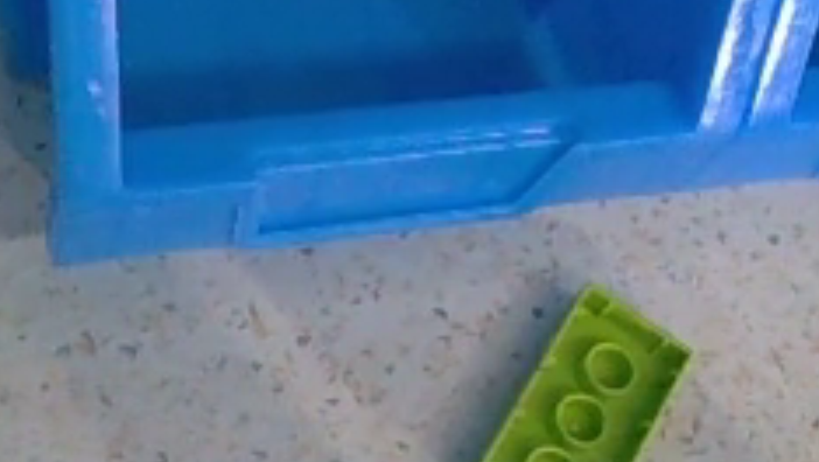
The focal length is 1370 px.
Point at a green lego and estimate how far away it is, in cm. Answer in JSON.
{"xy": [565, 449], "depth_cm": 32.0}
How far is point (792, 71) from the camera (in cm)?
29.7
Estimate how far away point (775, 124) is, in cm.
30.6
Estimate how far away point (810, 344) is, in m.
0.356
